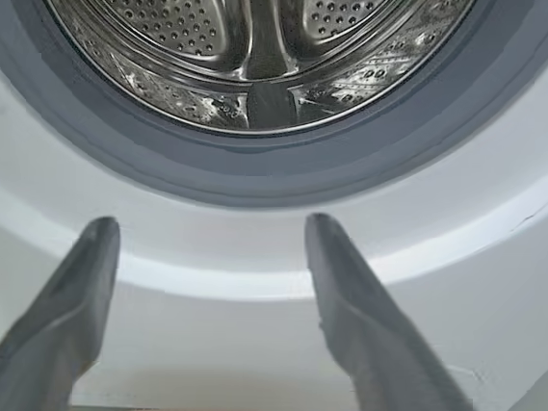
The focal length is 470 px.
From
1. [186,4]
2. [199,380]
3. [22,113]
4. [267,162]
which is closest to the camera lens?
[22,113]

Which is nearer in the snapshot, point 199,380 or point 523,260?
point 523,260

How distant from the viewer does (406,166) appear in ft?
1.07

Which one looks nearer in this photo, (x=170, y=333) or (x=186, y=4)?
(x=170, y=333)

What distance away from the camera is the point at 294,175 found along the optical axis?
1.090 ft

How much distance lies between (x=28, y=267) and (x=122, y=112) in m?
0.14

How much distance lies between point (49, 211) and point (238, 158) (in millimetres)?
145

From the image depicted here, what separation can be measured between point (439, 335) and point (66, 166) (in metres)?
0.33

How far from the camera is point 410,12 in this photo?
2.035ft

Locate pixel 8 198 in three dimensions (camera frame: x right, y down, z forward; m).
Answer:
(-0.190, -0.005, 0.322)

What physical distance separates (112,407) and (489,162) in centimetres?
43.5

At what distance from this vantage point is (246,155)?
0.36 metres

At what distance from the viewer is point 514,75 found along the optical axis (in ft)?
0.94

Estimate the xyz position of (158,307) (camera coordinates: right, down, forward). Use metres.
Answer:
(-0.096, 0.084, 0.385)

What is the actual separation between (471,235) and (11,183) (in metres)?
0.33

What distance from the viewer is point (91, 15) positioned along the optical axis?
606 mm

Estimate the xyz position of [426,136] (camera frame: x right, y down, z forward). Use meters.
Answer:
(0.095, -0.044, 0.313)

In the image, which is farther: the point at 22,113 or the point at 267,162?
the point at 267,162

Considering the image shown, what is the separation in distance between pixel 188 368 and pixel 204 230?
165 millimetres

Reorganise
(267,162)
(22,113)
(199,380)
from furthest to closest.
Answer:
(199,380), (267,162), (22,113)

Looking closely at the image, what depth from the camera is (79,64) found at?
33.2 centimetres

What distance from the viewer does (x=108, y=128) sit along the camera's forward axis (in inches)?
11.70

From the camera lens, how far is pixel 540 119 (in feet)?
1.02
